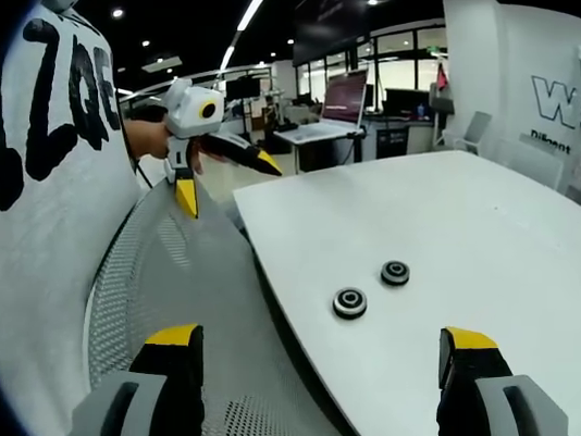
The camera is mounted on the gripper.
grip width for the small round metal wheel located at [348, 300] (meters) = 0.040
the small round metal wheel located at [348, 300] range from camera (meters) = 0.272
